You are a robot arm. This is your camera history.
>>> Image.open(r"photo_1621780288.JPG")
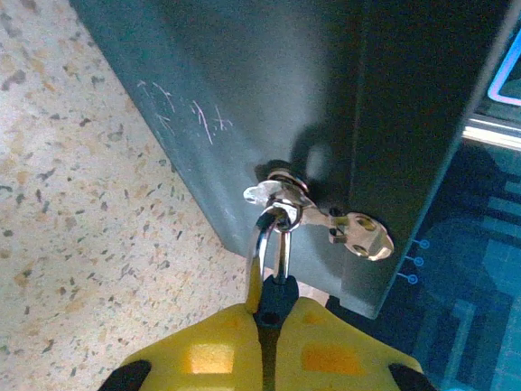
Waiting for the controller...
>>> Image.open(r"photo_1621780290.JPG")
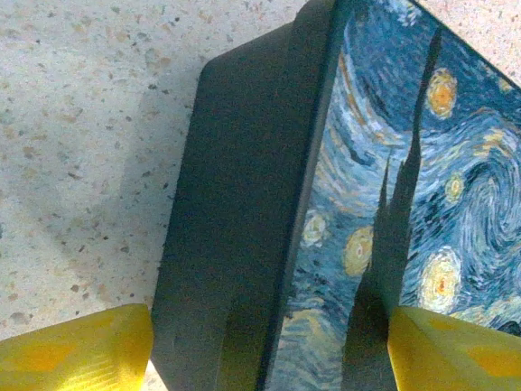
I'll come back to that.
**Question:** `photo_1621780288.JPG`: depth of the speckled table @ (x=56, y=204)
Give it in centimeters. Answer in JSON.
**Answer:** {"value_cm": 8.1}

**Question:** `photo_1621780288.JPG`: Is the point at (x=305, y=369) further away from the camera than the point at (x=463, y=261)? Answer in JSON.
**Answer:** {"value": false}

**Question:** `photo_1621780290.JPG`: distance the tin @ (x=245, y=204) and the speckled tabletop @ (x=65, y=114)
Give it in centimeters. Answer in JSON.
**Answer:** {"value_cm": 6.9}

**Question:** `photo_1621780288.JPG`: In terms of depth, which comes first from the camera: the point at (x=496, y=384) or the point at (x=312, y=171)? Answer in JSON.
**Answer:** {"value": "point at (x=312, y=171)"}

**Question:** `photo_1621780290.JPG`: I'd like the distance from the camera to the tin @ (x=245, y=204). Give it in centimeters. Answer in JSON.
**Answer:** {"value_cm": 8.5}

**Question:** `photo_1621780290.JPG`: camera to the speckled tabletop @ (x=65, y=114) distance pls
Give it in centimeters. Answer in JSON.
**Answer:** {"value_cm": 11.0}

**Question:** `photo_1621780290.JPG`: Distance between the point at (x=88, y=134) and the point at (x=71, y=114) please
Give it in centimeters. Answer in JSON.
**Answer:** {"value_cm": 0.8}

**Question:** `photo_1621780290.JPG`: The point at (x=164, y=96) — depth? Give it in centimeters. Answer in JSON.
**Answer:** {"value_cm": 12.6}

